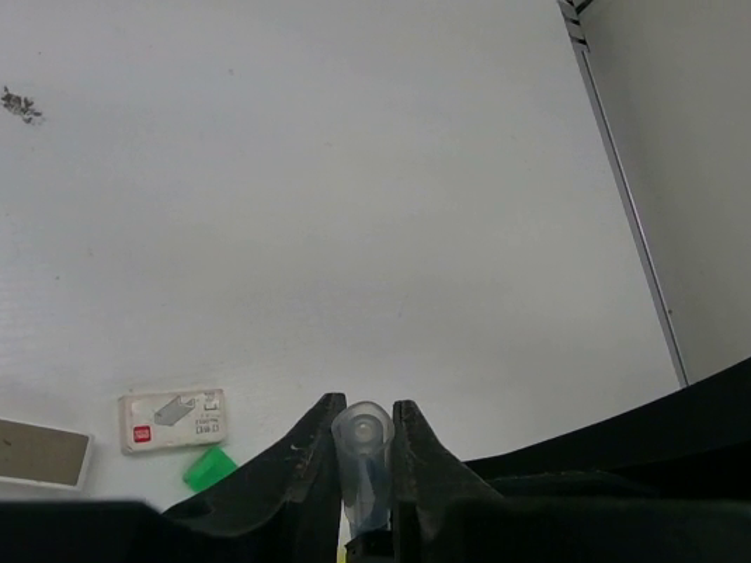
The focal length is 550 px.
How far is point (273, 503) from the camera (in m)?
0.078
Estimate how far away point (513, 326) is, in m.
0.499
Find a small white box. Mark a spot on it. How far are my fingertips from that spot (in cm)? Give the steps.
Where the fingertips would meet: pixel (367, 408), depth ≈ 14.9 cm
Small white box: pixel (188, 417), depth ≈ 30.1 cm
Ahead = object depth - fingertip depth = 30.1 - 14.9 = 15.2 cm
Right of the fingertips ≈ -10.4 cm
Down from the fingertips ≈ 2.3 cm
Distance = √(ahead² + right² + down²) = √(15.2² + (-10.4)² + 2.3²) = 18.6 cm
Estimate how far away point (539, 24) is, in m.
0.657
